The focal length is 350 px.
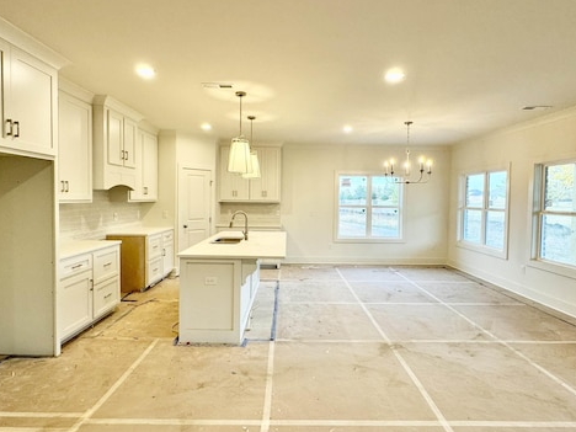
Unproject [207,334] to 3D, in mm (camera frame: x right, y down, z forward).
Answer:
(-759, 1111, 3312)

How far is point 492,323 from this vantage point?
394 cm

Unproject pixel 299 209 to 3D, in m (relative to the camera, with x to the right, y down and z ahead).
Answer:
(0.25, -0.14, 7.27)

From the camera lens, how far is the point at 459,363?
2.99 m

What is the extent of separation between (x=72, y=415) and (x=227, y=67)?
2.80 m

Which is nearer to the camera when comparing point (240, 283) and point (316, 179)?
point (240, 283)

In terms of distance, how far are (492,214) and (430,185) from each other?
1.54 m

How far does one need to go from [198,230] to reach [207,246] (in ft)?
9.30

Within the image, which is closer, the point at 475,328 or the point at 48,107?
the point at 48,107

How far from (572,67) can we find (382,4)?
6.77 feet

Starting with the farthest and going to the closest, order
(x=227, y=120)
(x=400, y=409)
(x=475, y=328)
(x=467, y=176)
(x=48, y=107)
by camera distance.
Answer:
1. (x=467, y=176)
2. (x=227, y=120)
3. (x=475, y=328)
4. (x=48, y=107)
5. (x=400, y=409)

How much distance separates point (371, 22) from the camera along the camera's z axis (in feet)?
7.19

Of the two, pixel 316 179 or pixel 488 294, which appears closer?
pixel 488 294

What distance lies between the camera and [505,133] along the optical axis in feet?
17.8

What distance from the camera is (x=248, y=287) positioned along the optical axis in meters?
3.81

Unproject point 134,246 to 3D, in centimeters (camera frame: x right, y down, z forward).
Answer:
(-217, 43, 496)

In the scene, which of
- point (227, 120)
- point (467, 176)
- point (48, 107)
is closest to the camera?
point (48, 107)

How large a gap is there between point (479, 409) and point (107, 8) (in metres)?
3.49

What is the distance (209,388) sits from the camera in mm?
2572

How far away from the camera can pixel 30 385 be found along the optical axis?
2.58 metres

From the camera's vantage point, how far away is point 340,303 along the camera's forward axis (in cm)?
462

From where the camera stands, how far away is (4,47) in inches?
93.5

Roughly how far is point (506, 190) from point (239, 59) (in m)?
4.67
